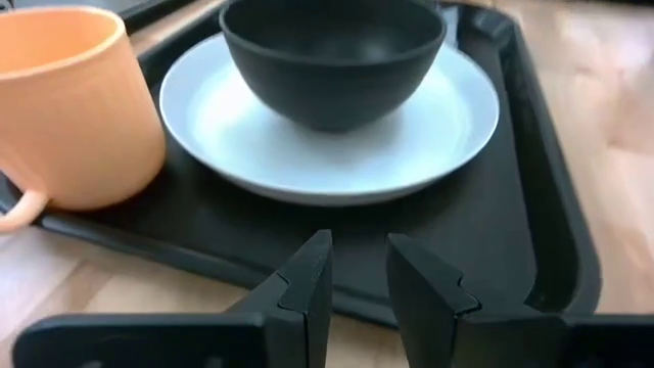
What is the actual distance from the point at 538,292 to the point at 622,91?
0.228 m

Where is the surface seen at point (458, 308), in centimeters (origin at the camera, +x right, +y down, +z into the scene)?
(2.4, 2.2, 6.0)

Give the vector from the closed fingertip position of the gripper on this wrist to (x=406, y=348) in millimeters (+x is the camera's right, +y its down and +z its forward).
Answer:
(10, 24, -23)

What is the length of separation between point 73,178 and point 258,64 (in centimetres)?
11.5

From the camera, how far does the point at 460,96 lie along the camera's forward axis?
0.257m

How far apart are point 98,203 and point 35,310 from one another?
2.37 inches

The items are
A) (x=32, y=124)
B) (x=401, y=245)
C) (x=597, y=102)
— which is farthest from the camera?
(x=597, y=102)

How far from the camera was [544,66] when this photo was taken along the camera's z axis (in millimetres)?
304

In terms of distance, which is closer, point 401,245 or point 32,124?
point 401,245

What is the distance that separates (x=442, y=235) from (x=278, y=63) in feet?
0.420

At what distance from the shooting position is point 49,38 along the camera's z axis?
0.610 ft

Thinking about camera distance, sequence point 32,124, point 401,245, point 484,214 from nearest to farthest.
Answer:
1. point 401,245
2. point 32,124
3. point 484,214

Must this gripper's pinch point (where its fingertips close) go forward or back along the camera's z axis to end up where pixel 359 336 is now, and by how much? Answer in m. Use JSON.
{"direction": "forward", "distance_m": 0.036}

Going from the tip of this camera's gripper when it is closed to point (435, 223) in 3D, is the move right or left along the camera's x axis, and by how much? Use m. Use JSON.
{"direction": "right", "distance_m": 0.050}

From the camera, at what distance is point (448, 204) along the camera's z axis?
0.195 metres

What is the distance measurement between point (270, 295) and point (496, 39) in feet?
1.271

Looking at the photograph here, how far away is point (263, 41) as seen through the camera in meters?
0.250

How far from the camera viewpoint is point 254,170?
209 millimetres

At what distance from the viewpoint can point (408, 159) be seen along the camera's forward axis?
212 millimetres

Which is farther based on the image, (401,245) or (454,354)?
(401,245)

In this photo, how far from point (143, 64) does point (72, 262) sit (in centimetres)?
18.2

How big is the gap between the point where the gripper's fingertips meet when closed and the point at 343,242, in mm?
69

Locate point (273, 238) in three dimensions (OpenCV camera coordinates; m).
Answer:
(-0.030, 0.028, 0.179)

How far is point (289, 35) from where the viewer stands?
0.884 feet

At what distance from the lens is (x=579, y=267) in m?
0.160

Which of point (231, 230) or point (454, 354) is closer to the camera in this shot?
point (454, 354)

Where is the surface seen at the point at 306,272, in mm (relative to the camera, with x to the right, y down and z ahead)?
(-5, 20, 75)
